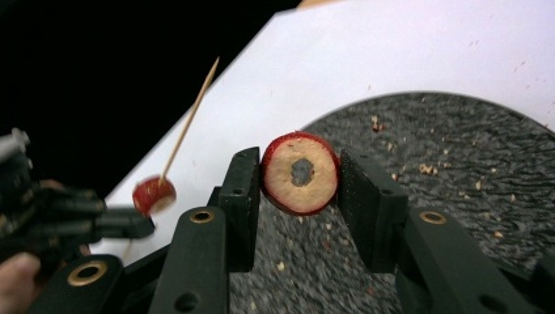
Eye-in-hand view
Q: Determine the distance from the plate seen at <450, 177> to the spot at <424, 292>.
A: ~118 millimetres
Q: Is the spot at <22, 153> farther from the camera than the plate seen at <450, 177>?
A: yep
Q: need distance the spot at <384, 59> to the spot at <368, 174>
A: ~232 millimetres
